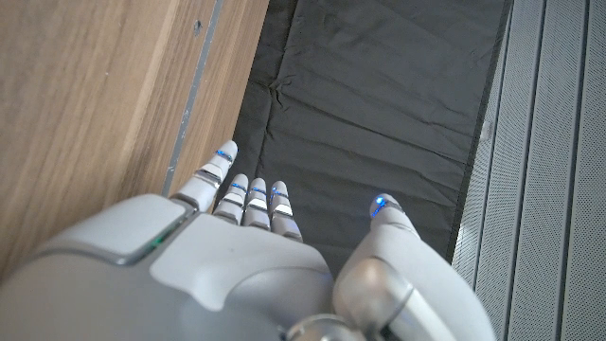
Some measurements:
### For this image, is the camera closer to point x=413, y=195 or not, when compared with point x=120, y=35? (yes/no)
No.

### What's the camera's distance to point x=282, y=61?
24.9 in.

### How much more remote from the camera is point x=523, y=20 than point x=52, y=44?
52.0 in.

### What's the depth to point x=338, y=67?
27.0 in.

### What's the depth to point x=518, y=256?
46.2 in.

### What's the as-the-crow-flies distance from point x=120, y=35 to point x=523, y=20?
88.8 in.

